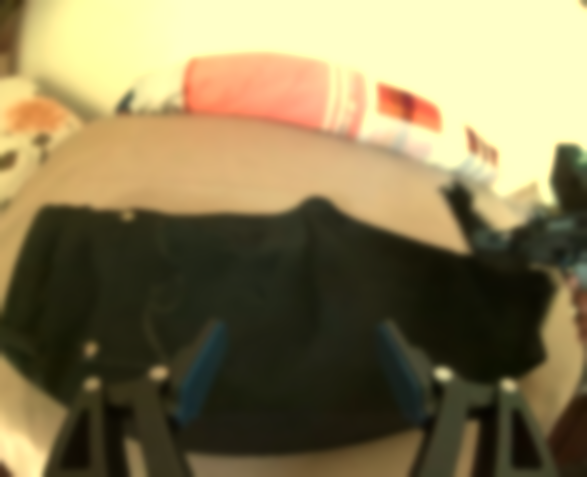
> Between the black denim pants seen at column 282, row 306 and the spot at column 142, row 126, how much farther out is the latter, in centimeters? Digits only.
19.3
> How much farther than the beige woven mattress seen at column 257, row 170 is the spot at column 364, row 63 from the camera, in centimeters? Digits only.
12.1
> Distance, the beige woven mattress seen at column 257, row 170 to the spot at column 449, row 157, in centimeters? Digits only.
48.7
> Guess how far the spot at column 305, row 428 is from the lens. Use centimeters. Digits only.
13.1
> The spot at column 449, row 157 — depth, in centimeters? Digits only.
51.9
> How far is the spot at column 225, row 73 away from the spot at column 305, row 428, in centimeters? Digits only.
55.2
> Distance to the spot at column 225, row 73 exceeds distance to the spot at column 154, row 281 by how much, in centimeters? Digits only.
23.5
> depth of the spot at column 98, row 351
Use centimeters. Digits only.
12.3
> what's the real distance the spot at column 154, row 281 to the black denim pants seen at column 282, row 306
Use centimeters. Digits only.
10.5
